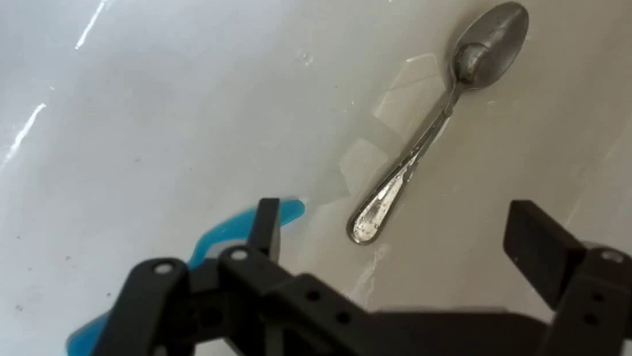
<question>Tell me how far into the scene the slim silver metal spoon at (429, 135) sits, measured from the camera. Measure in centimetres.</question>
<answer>30.2 centimetres.</answer>
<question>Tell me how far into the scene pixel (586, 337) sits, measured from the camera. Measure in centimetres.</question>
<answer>7.9 centimetres.</answer>
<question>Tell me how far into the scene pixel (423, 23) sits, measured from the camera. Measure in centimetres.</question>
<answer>29.4 centimetres.</answer>
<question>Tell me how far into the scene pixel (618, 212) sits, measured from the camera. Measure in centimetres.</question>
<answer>30.8 centimetres.</answer>
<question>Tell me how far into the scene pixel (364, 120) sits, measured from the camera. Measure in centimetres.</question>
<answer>29.3 centimetres.</answer>
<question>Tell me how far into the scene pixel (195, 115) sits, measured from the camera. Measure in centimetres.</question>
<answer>27.0 centimetres.</answer>
